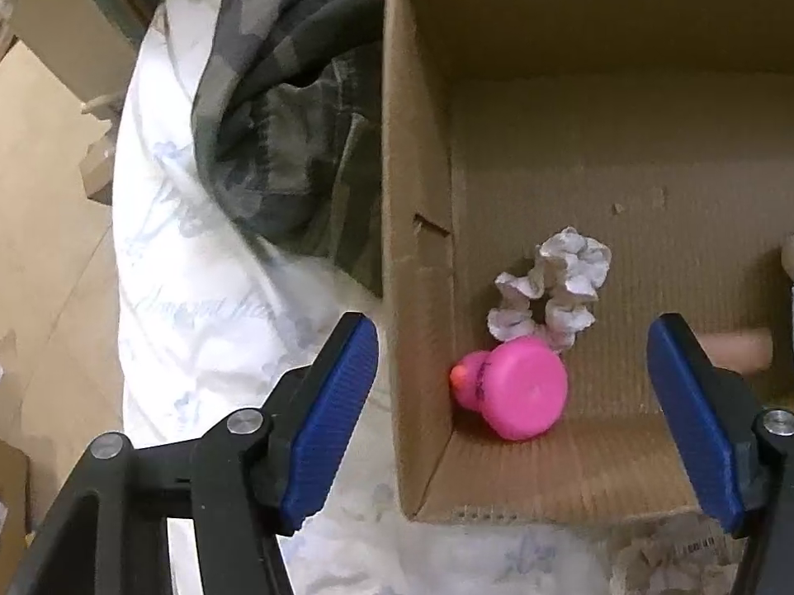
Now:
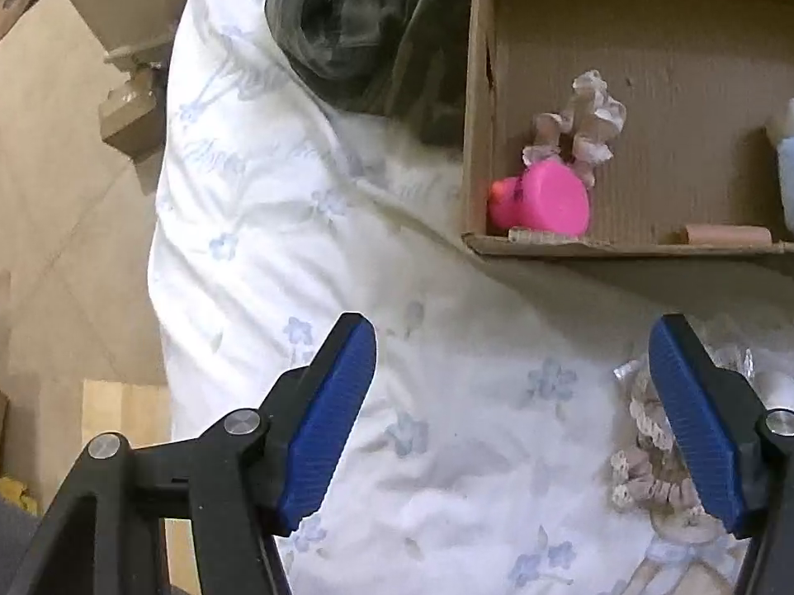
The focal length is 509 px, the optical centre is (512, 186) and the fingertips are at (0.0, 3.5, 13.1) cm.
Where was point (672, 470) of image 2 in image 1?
out of view
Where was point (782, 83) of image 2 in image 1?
out of view
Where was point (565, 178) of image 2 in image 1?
[536, 360]
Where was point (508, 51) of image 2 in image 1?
[465, 181]
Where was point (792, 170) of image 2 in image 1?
out of view
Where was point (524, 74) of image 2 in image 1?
[486, 212]
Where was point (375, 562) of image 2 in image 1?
out of view
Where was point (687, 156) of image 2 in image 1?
[685, 298]
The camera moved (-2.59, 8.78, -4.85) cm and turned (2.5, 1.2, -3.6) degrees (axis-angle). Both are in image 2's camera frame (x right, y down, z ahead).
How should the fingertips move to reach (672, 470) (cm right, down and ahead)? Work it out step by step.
Same point in image 1: out of view, so can't triangulate
Estimated depth: about 20.0 cm
Right of the camera: about 7.4 cm
Down from the camera: about 13.1 cm
From the fingertips = (right, down, depth) - fingertips = (7.4, 13.1, 20.0) - (0.0, 3.5, 13.1) = (7.4, 9.6, 6.9) cm
Is that point where the fingertips would close? no
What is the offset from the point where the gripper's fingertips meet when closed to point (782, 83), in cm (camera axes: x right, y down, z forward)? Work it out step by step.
Same point in image 1: out of view, so can't triangulate
Estimated depth: about 29.6 cm
Right of the camera: about 17.8 cm
Down from the camera: about -6.7 cm
From the fingertips = (right, down, depth) - fingertips = (17.8, -6.7, 29.6) - (0.0, 3.5, 13.1) = (17.8, -10.2, 16.5) cm
Is that point where the fingertips would close? no
